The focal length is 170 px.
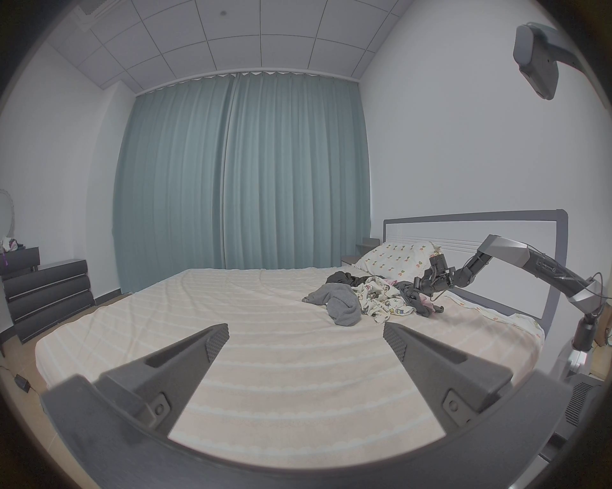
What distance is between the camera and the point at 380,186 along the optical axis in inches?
63.81

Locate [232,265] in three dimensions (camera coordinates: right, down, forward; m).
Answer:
(-0.766, 0.230, 1.665)

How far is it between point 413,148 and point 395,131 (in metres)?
0.340

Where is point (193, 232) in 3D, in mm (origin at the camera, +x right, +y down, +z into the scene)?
(-1204, -118, 1579)

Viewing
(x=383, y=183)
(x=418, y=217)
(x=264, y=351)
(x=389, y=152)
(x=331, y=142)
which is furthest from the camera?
(x=331, y=142)

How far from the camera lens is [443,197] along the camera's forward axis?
0.853m

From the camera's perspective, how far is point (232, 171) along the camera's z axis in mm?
1583

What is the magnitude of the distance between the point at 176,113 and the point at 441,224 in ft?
9.716

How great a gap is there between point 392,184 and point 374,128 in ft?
2.620

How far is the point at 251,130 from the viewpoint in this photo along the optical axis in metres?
1.577

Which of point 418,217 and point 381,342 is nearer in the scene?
point 381,342

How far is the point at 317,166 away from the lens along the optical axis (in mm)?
1739

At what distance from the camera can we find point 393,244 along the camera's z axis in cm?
130.7

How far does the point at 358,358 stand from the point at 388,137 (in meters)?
1.838

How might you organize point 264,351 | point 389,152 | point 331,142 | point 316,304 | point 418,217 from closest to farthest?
point 264,351 < point 316,304 < point 418,217 < point 389,152 < point 331,142

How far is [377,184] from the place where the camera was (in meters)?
1.689

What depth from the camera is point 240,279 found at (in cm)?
116.5

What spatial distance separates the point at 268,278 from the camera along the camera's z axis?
1175 mm

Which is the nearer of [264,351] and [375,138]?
[264,351]

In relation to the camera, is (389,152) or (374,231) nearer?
(389,152)

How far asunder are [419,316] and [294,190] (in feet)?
5.147

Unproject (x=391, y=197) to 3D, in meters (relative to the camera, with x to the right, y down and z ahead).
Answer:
(0.839, -0.447, 1.452)

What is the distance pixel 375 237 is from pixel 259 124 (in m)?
1.848
